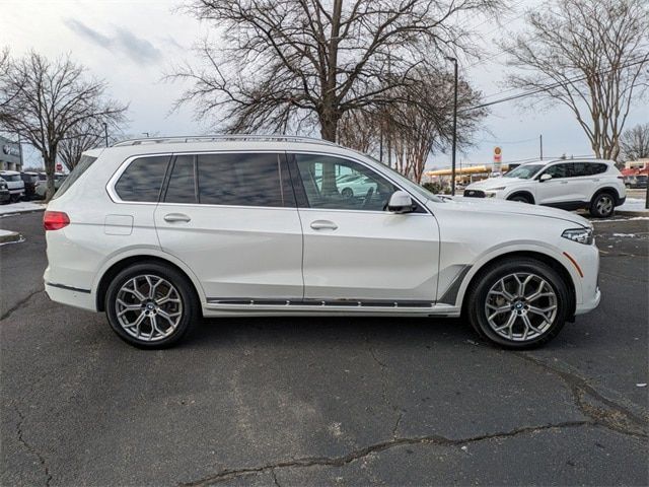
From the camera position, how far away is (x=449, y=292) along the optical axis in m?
3.74

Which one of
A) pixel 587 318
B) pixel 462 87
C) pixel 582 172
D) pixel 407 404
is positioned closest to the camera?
pixel 407 404

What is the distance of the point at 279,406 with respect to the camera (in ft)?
9.78

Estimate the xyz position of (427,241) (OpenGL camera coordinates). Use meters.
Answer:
(0.85, 0.01, -3.67)

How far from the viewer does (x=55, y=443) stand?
257cm

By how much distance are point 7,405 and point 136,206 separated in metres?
1.70

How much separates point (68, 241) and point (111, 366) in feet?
3.68

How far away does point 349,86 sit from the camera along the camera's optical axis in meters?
15.6

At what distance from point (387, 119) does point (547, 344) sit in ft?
41.7

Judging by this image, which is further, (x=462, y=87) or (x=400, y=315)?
(x=462, y=87)

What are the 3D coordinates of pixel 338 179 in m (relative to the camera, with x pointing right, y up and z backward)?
(0.12, 0.56, -3.87)

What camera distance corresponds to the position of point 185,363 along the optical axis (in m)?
3.61

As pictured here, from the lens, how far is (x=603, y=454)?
2.44m

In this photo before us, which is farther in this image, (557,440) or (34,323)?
(34,323)

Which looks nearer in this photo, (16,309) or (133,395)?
(133,395)

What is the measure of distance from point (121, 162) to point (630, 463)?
4198 millimetres

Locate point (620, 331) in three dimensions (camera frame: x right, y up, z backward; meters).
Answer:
(2.82, -0.84, -4.23)

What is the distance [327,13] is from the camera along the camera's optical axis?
53.4ft

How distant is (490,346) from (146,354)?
297 cm

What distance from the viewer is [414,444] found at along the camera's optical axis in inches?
100

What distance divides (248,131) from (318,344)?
1328cm

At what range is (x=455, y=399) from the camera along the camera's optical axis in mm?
3027

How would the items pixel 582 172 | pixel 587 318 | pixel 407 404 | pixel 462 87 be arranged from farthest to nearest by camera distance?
pixel 462 87
pixel 582 172
pixel 587 318
pixel 407 404
